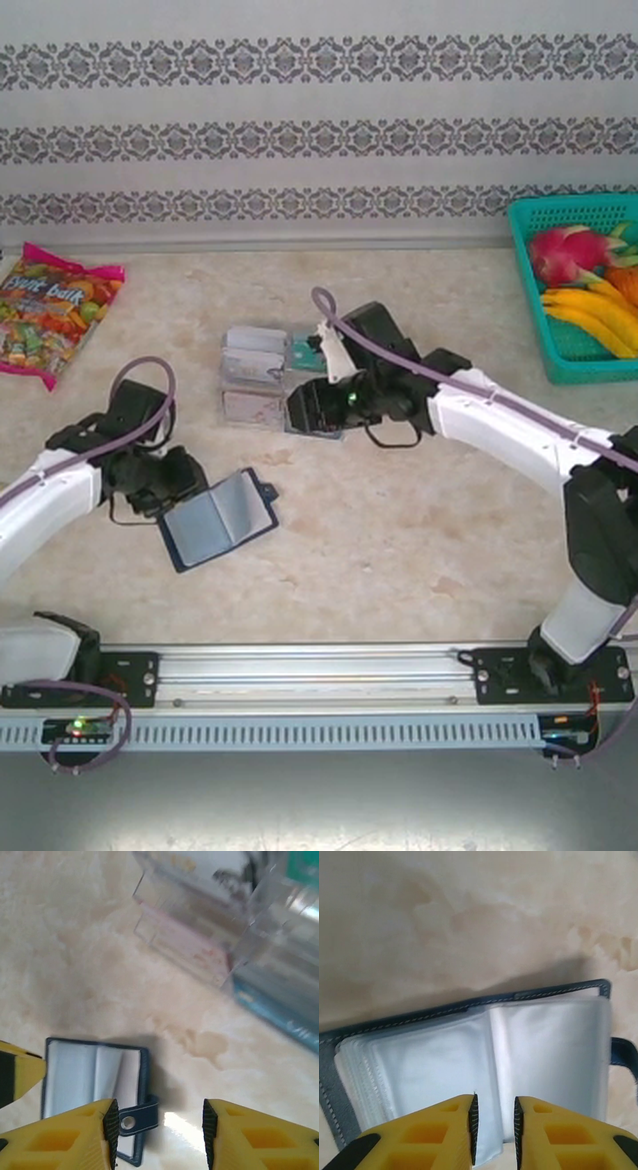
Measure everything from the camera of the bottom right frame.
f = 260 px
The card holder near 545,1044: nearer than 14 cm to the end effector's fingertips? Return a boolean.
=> True
